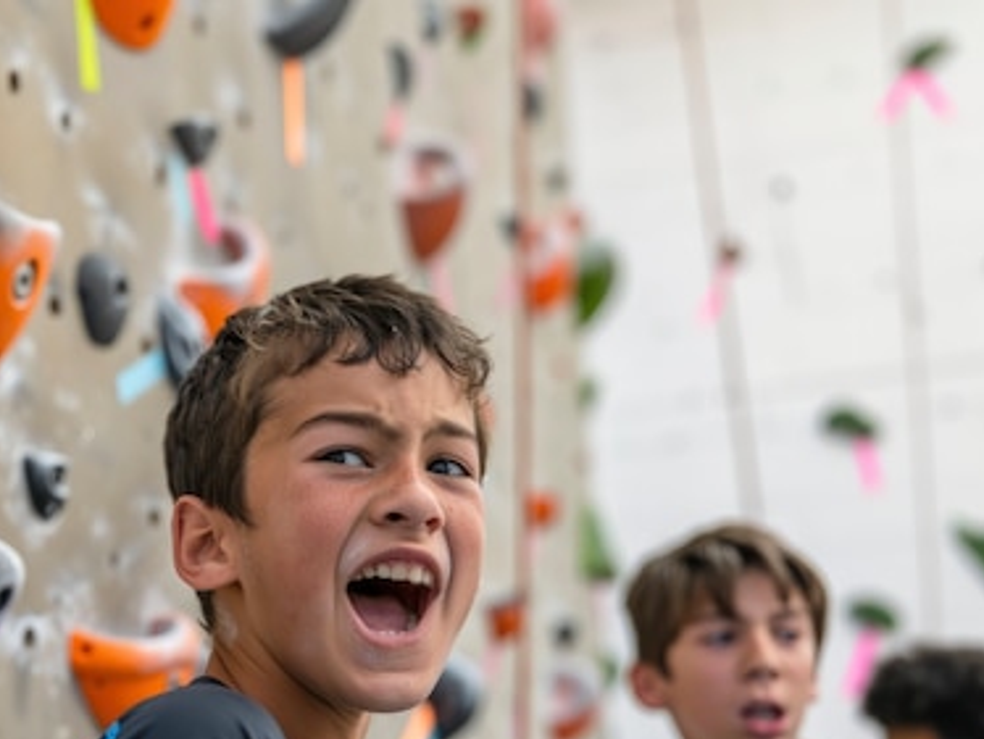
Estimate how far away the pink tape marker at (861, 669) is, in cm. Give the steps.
Edges: (871, 627), (852, 700)
Physical size across the line of sight: about 14.4 cm
Size in pixels = sqrt((871 - 852)^2 + (700 - 627)^2) = 75 px
Focal length: about 1870 px
Depth = focal length * physical size / size in pixels = 1870 * 14.4 / 75 = 359.0 cm
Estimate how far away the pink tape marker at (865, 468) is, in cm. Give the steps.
Edges: (863, 439), (873, 492)
Physical size across the line of sight: about 10.4 cm
Size in pixels = sqrt((873 - 863)^2 + (492 - 439)^2) = 54 px
Depth = focal length * physical size / size in pixels = 1870 * 10.4 / 54 = 360.1 cm
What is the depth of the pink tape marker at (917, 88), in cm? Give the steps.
Edges: (881, 104), (951, 104)
Physical size across the line of sight: about 13.6 cm
Size in pixels = 951 - 881 = 70 px
Depth = focal length * physical size / size in pixels = 1870 * 13.6 / 70 = 363.3 cm
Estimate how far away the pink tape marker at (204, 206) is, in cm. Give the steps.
Edges: (191, 167), (215, 246)
Physical size across the line of sight: about 7.5 cm
Size in pixels = sqrt((215 - 191)^2 + (246 - 167)^2) = 83 px
Depth = focal length * physical size / size in pixels = 1870 * 7.5 / 83 = 169.0 cm
